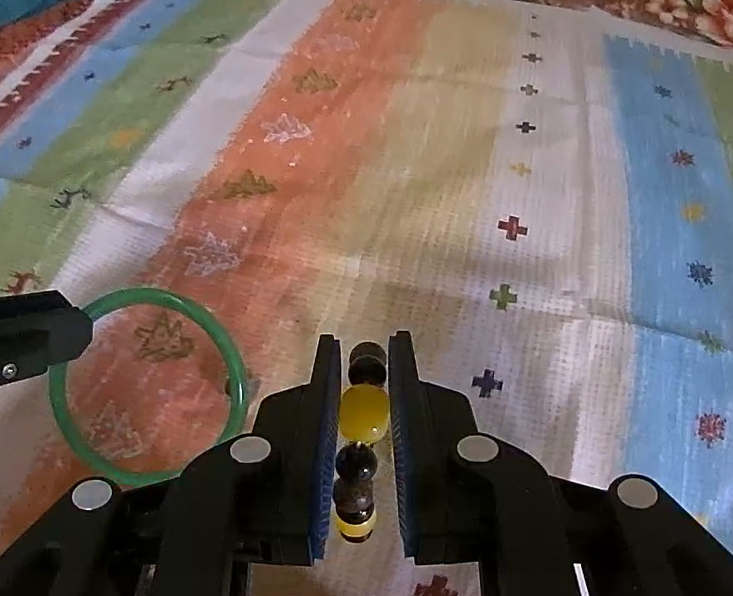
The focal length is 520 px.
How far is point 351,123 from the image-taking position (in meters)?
0.40

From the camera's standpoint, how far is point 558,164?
361mm

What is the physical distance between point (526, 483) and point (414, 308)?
231 mm

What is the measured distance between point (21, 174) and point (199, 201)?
0.657ft

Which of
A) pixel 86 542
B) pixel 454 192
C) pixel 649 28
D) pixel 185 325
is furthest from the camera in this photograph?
pixel 649 28

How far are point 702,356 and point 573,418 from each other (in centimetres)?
10.0

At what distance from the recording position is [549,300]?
29.6cm

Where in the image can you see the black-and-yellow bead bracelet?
(361, 436)

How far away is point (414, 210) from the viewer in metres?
0.34

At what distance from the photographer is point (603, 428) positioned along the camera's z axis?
251 millimetres

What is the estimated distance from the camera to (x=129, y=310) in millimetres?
308

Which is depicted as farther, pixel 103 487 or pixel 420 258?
pixel 420 258

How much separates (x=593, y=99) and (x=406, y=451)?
43.1cm

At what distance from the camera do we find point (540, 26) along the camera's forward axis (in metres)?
0.49

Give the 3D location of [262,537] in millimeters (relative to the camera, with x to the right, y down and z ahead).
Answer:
(-15, 35, 69)

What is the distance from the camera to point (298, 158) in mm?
380

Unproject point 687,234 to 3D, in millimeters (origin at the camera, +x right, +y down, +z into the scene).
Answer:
(234, -40, 321)

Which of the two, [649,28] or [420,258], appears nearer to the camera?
[420,258]
